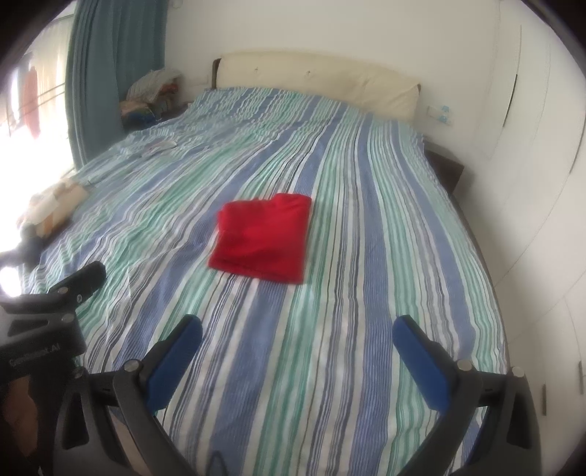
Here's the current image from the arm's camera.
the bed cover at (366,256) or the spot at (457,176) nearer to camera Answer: The bed cover at (366,256).
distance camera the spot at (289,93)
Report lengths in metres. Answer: 1.332 metres.
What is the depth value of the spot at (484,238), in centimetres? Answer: 115.1 centimetres.
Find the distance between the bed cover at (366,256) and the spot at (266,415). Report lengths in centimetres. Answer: 37.0 centimetres.
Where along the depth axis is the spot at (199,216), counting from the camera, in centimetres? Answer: 52.2 centimetres.
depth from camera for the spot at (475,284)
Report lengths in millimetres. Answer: 423 millimetres.
